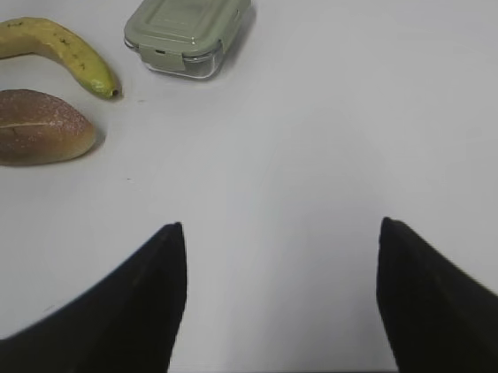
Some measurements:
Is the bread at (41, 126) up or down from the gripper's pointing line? Go down.
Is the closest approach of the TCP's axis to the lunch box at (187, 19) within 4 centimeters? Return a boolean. False
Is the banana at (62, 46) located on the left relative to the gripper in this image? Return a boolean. True
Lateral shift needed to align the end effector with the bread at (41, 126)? That's 20.2 centimeters left.
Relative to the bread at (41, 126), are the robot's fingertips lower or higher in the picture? In the picture, the robot's fingertips appear lower than the bread at (41, 126).
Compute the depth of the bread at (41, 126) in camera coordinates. Looks like 37.8 centimeters.
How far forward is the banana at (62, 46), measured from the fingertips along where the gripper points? Roughly 37.5 centimeters ahead of the tips.
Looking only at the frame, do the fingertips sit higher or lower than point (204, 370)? The fingertips are higher in the frame.
